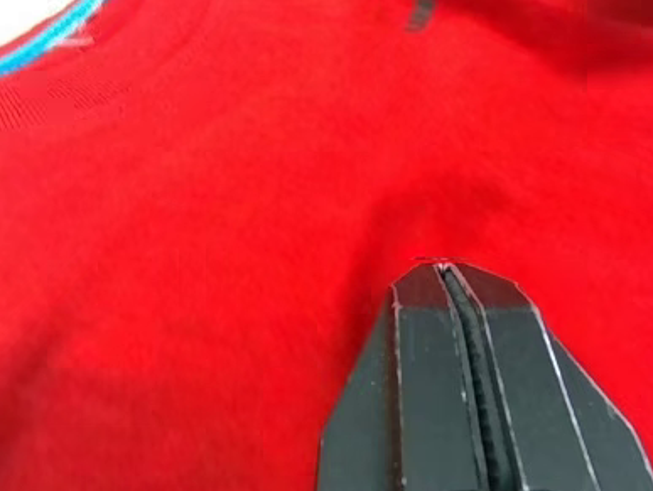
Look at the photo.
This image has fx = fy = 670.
Comparing the spot at (584, 378) with the spot at (137, 383), the object at greater depth is the spot at (137, 383).
The spot at (59, 31) has a depth from the camera of 157mm.
From the lens, the spot at (604, 252) is about 106mm away.
In this photo, of the spot at (291, 144) and the spot at (588, 316), the more distant one is the spot at (291, 144).
